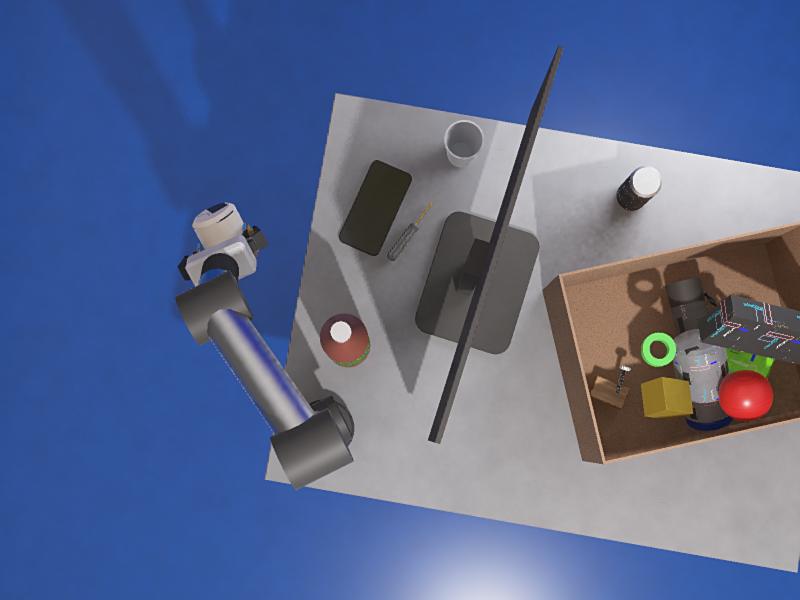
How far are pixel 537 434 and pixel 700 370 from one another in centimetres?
31.1

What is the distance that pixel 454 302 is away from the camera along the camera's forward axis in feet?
7.099

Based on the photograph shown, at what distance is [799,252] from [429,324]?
0.618 meters

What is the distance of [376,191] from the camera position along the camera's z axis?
86.03 inches

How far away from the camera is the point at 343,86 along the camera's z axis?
9.547ft

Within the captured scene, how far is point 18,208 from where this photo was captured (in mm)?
2877

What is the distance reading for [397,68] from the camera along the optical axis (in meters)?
2.915

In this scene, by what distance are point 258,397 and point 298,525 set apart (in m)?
1.253

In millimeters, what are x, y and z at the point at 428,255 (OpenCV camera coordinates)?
(49, -77, 2182)

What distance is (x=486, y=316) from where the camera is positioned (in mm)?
2162

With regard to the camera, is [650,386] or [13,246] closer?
[650,386]

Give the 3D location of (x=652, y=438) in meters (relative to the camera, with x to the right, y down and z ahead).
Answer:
(0.431, 0.236, 2.148)

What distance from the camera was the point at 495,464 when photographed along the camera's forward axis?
214.6 centimetres

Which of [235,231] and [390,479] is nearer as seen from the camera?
[235,231]

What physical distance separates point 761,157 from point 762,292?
81.4cm

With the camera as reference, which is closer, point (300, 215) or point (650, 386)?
point (650, 386)

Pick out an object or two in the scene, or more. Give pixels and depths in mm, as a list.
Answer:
- screwdriver (405, 238): 2168 mm
- cup (463, 142): 2198 mm

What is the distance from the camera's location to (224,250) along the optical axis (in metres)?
1.823
